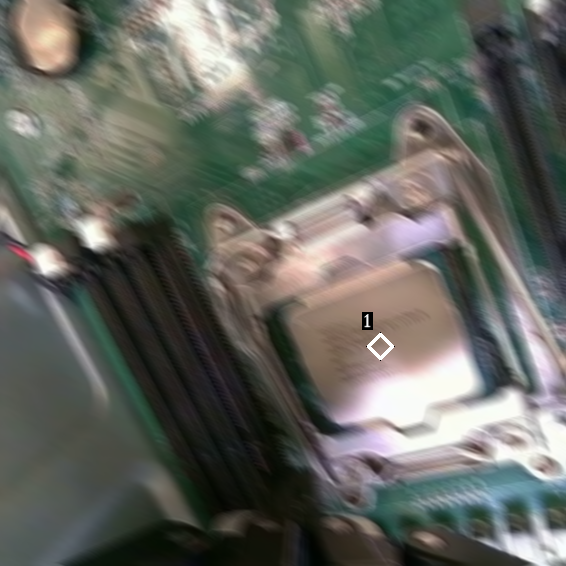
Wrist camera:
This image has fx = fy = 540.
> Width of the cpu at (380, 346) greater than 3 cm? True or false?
true
